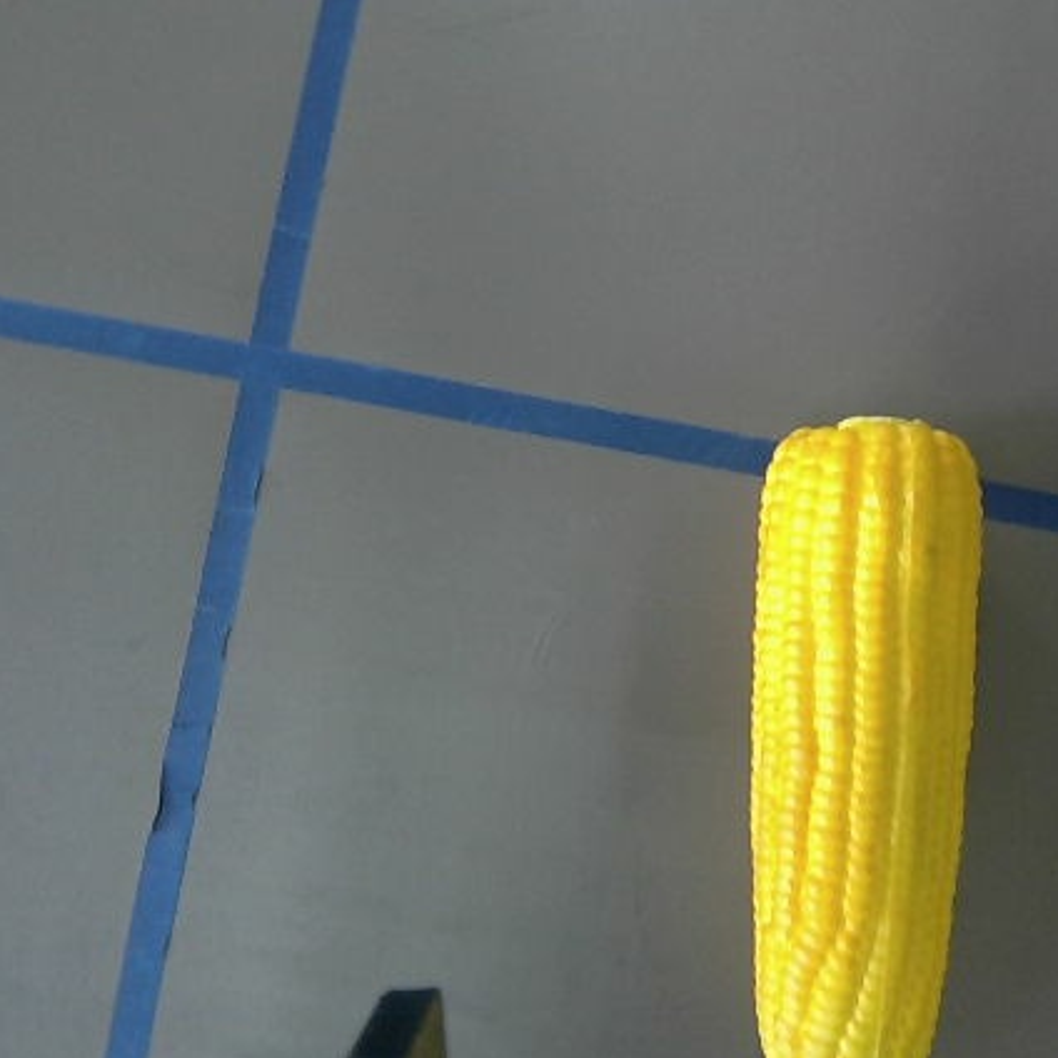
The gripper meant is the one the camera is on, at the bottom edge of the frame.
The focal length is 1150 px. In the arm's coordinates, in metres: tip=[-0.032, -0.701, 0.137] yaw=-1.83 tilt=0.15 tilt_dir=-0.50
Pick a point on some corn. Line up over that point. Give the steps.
Corn: at (872, 497)
Where the gripper would land: (729, 843)
Offset right in the picture ≈ 0.028 m
Offset up in the picture ≈ 0.082 m
Picture right, in the arm's axes = (cos(yaw), sin(yaw)) = (cos(-1.83), sin(-1.83)) = (-0.256, -0.967)
Picture up, in the arm's axes = (-sin(yaw), cos(yaw)) = (0.967, -0.256)
Move = offset right × picture right + offset up × picture up = 0.028 × (-0.256, -0.967) + 0.082 × (0.967, -0.256) = (0.072, -0.048) m
Goal = tip + move = (-0.032, -0.701) + (0.072, -0.048) = (0.040, -0.749) m
Distance to move = √(0.072² + (-0.048)²) = 0.087 m
Lined up before moving (within 0.02 m)? 0.087 ≥ 0.02, so no
